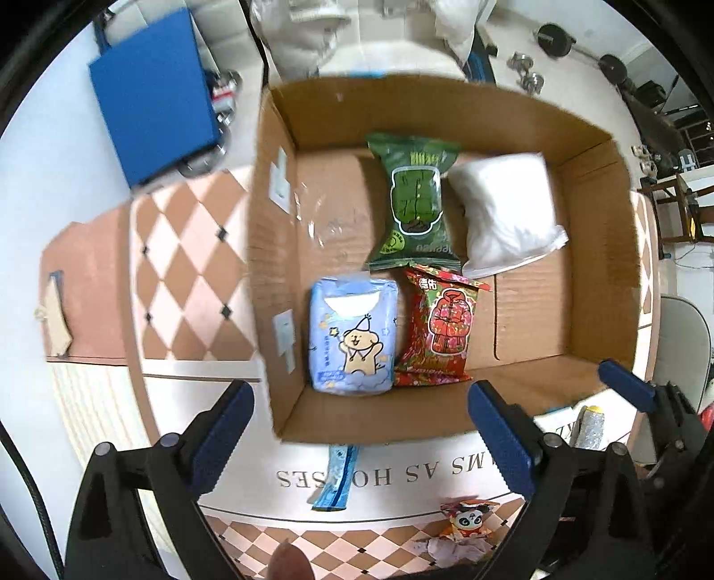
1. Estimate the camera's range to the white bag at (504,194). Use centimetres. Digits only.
20.2
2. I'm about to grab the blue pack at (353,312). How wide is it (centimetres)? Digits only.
7.1
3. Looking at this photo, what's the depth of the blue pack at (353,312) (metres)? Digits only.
0.225
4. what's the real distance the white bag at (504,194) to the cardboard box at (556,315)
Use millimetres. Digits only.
164
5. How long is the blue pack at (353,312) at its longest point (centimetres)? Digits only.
10.1
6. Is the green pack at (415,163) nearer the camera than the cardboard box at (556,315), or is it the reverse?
green pack
